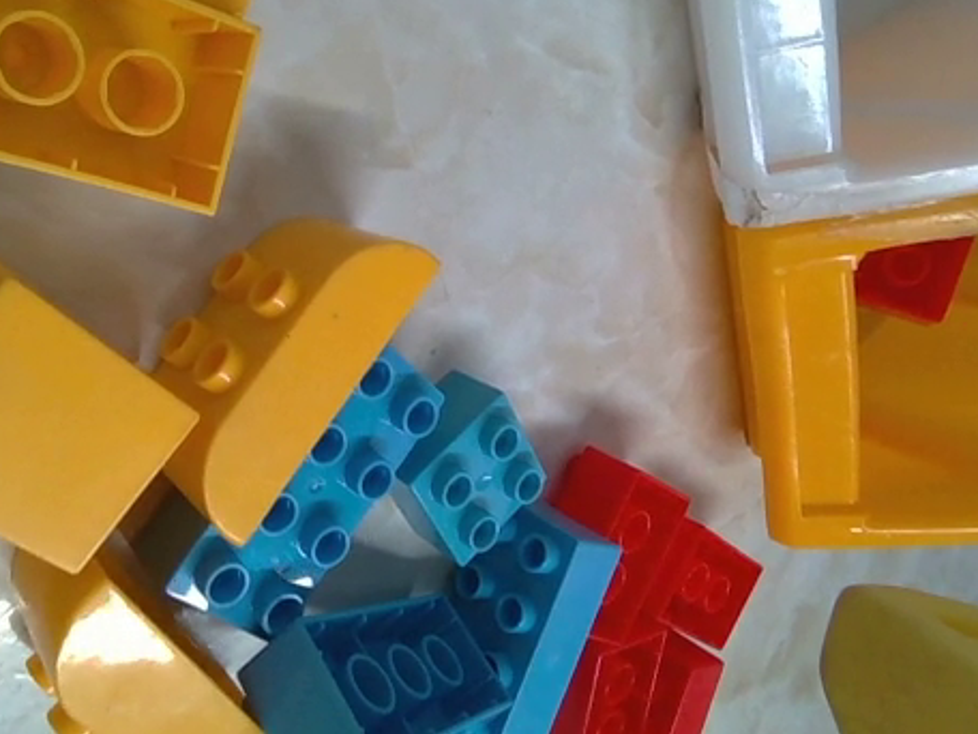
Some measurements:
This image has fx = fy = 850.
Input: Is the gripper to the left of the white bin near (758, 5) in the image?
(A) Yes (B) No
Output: (A) Yes
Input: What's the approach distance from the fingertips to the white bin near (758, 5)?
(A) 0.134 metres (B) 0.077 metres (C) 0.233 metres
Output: (A) 0.134 metres
